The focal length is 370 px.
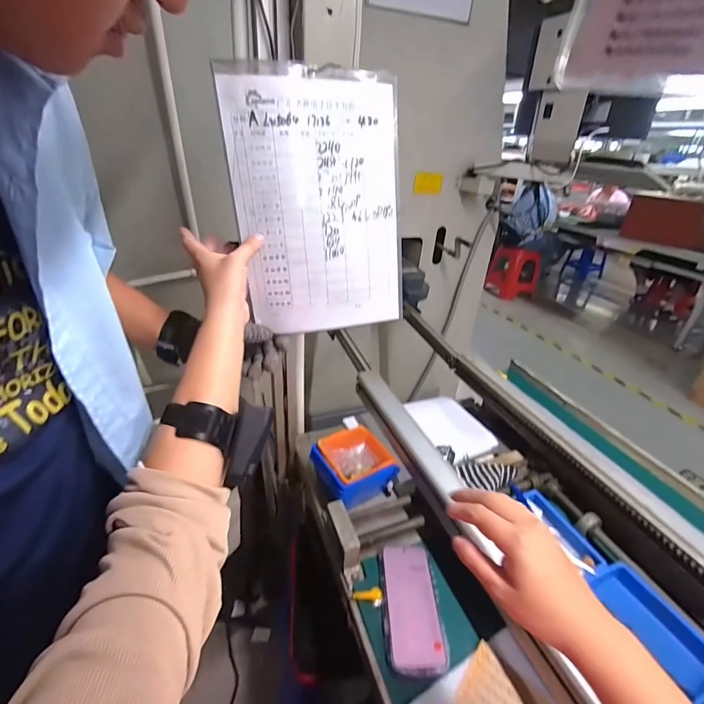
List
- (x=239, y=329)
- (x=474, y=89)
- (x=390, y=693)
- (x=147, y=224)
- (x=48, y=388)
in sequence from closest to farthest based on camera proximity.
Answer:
1. (x=48, y=388)
2. (x=239, y=329)
3. (x=390, y=693)
4. (x=147, y=224)
5. (x=474, y=89)

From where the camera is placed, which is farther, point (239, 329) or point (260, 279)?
point (260, 279)

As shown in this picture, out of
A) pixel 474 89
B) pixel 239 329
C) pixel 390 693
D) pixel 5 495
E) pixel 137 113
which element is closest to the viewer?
pixel 5 495

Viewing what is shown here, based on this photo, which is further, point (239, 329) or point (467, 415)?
point (467, 415)

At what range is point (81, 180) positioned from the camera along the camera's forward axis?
13.33 inches

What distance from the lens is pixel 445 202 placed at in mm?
1323

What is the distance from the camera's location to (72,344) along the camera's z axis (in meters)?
0.301

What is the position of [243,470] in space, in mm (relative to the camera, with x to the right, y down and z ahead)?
(-104, 114, 354)

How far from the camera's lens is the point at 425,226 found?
1347mm

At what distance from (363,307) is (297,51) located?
31.4 cm

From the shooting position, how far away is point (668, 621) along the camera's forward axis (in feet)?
1.841

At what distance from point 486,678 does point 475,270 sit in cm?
133.0

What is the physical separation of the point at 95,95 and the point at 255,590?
1360 mm

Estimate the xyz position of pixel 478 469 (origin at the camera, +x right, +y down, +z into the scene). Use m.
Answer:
(0.250, 0.233, 0.730)

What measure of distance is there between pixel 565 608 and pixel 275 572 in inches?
43.14

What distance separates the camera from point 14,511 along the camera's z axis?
269 millimetres

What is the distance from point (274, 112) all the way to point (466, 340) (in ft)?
4.511

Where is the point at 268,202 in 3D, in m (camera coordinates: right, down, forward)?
(-0.101, -0.180, 0.447)

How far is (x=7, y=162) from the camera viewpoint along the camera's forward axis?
0.718 ft

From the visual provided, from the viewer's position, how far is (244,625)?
1.110 m

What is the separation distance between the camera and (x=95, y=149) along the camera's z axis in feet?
2.731

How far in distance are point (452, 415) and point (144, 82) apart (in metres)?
1.079

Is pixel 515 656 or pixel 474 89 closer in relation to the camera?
pixel 515 656
